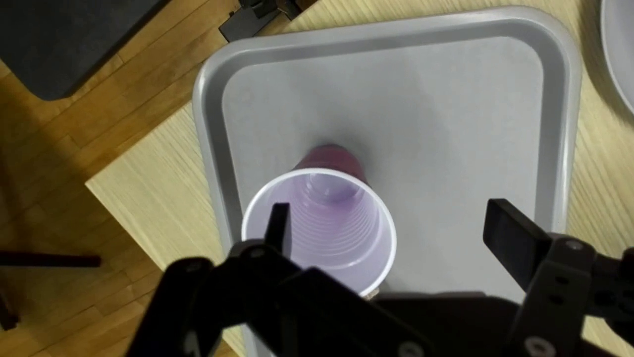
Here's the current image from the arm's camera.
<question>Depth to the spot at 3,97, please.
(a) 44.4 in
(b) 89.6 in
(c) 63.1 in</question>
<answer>a</answer>
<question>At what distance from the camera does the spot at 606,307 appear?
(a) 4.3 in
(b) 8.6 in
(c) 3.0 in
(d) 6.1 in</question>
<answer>a</answer>
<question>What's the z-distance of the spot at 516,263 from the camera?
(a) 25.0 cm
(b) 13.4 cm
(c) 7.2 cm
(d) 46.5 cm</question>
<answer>b</answer>
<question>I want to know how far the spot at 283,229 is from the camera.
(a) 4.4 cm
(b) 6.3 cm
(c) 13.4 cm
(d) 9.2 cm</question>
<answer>c</answer>
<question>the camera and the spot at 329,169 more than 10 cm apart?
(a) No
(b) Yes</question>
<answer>b</answer>
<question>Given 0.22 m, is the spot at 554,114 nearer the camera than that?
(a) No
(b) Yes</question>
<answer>a</answer>
